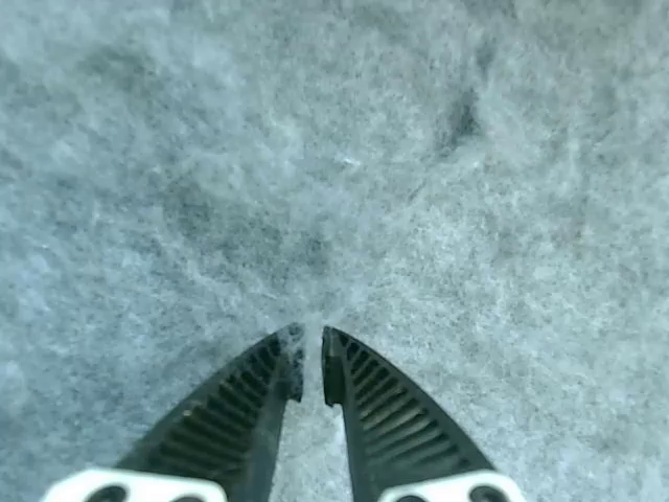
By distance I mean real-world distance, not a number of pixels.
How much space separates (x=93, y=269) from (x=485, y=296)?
109 millimetres

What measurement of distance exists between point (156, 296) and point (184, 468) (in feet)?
0.174

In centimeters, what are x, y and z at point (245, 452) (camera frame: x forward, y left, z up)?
(8.6, 1.8, -3.6)

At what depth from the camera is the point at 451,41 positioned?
0.472 ft

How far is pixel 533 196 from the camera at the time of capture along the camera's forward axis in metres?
0.148

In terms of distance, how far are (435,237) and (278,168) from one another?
50mm

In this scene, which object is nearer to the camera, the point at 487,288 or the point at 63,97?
the point at 63,97

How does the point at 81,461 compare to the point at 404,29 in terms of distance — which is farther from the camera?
the point at 404,29

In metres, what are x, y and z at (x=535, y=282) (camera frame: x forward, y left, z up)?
(0.147, -0.059, -0.010)

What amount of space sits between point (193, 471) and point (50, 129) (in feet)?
0.298

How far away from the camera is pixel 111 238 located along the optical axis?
0.120 meters

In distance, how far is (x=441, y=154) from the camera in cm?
14.2

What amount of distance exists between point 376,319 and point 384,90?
6.7 cm

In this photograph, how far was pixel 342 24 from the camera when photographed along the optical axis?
0.138 metres

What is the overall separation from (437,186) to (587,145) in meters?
0.054

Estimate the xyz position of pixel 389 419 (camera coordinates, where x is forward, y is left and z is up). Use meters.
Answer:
(0.095, -0.009, -0.034)

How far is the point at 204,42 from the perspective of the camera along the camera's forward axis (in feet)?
0.419

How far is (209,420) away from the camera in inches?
3.58

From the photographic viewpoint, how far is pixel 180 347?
0.404ft

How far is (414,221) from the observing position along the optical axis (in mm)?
139
